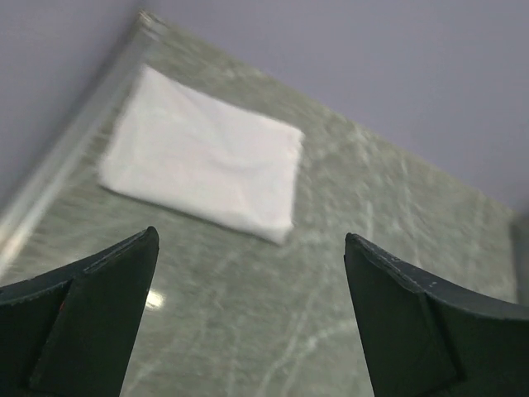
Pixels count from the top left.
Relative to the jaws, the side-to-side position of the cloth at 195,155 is 0.103 m left.
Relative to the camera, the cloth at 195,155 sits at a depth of 0.499 m.
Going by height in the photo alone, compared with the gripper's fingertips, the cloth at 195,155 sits higher.
